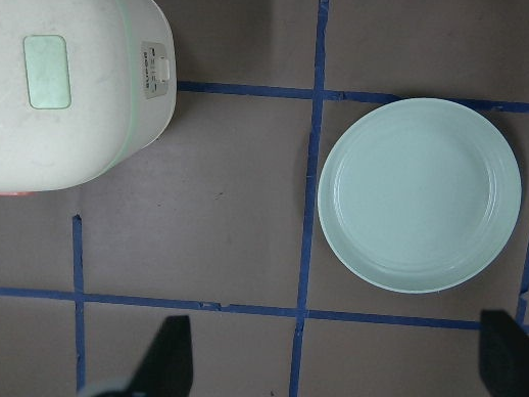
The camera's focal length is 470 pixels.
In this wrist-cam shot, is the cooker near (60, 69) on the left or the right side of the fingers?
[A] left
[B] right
A

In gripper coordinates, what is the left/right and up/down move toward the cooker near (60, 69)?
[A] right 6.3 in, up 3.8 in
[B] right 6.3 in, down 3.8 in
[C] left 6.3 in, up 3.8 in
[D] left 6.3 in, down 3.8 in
C

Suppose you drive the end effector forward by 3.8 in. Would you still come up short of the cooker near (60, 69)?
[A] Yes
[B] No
A

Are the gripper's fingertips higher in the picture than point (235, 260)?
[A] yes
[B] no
B

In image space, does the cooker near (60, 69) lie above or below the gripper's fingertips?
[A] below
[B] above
B

